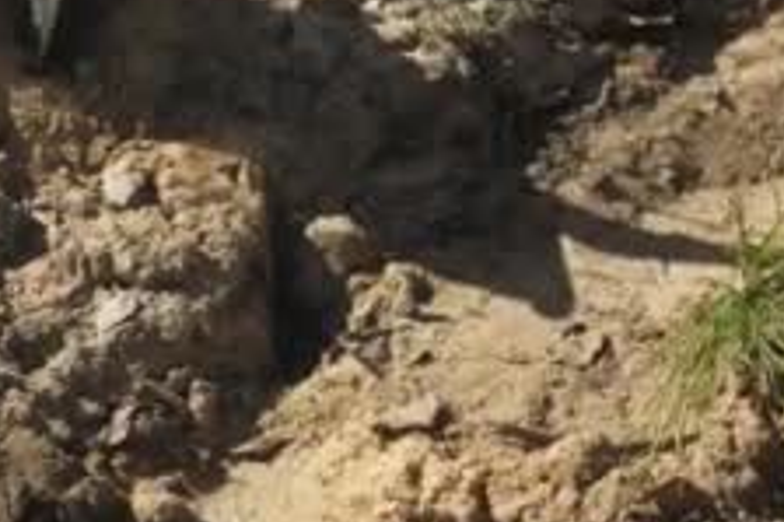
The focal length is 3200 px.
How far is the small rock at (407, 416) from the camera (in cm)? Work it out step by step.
Endpoints: (371, 423), (452, 415)
True span ≈ 8.3 cm
Span in the image = sqrt((452 - 371)^2 + (423 - 415)^2) = 81 px
Distance from the camera = focal length * true span / span in the image = 3200 * 8.3 / 81 = 327.9 cm
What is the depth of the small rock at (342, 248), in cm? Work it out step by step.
Endpoints: (320, 214), (365, 272)
True span ≈ 7.8 cm
Span in the image = sqrt((365 - 320)^2 + (272 - 214)^2) = 73 px
Distance from the camera = focal length * true span / span in the image = 3200 * 7.8 / 73 = 341.9 cm
